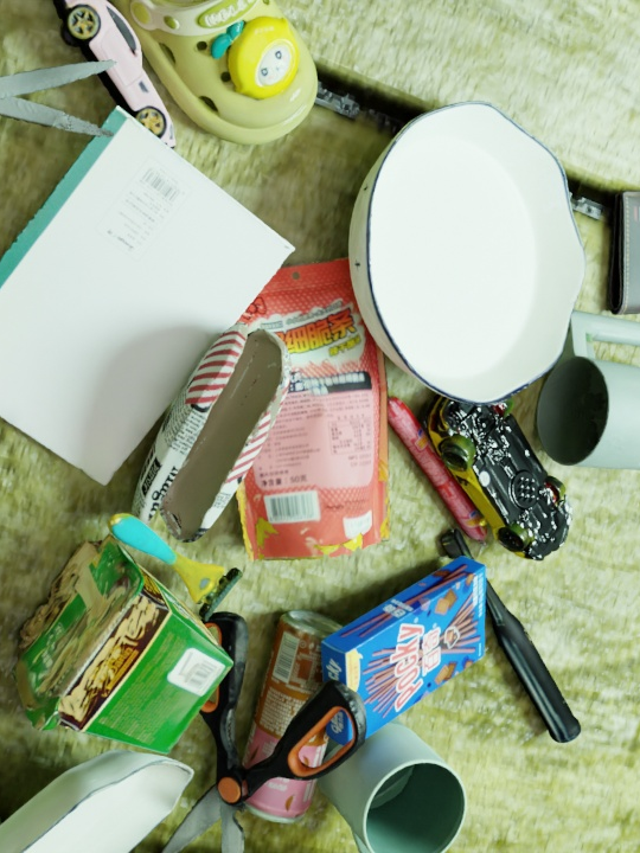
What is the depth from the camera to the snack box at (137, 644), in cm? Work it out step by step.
Opposite edges: (148, 571), (36, 728)
True size parallel to the image plane ≈ 13.0 cm
Size in pixels = √((148 − 36)² + (728 − 571)²) = 193 px
Focal length ≈ 1090 px
Depth = focal length × true size / size in pixels = 1090 × 13.0 / 193 = 73.4 cm
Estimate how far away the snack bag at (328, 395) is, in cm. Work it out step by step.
Opposite edges: (311, 263), (311, 559)
True size parallel to the image plane ≈ 20.9 cm
Size in pixels = 559 − 263 = 296 px
Depth = focal length × true size / size in pixels = 1090 × 20.9 / 296 = 77.0 cm
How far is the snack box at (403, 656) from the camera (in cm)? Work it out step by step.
Opposite edges: (324, 678), (485, 568)
True size parallel to the image plane ≈ 14.4 cm
Size in pixels = √((485 − 324)² + (678 − 568)²) = 195 px
Depth = focal length × true size / size in pixels = 1090 × 14.4 / 195 = 80.5 cm
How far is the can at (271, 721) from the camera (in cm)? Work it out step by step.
Opposite edges: (305, 610), (272, 821)
True size parallel to the image plane ≈ 16.0 cm
Size in pixels = √((305 − 272)² + (821 − 610)²) = 214 px
Depth = focal length × true size / size in pixels = 1090 × 16.0 / 214 = 81.5 cm
